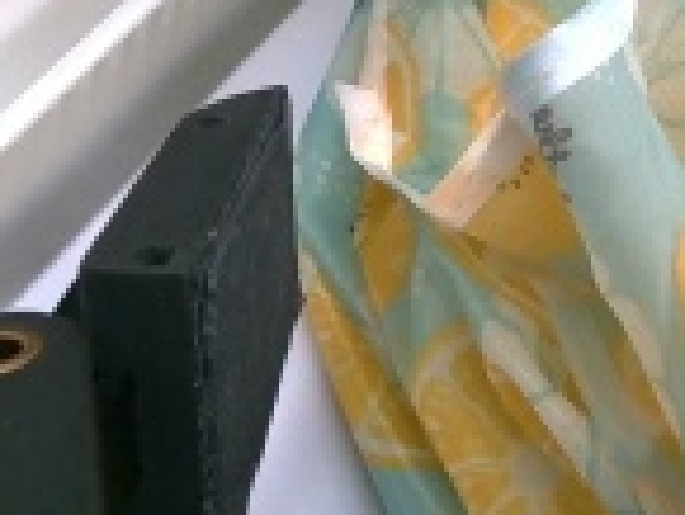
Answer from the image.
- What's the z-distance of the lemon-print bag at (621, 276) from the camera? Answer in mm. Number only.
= 131
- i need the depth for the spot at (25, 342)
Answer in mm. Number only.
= 75
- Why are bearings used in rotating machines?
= They support moving parts and reduce friction so the parts can turn smoothly.
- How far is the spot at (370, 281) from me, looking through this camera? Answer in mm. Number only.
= 192
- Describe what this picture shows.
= A dark, blocky gripper part is next to a crumpled pale green item with a yellow citrus-slice print, on a white surface.
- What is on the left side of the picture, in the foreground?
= Dark gripper parts
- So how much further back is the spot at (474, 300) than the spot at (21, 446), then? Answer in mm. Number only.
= 96
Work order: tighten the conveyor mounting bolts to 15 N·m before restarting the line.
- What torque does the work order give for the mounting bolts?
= 15 N·m
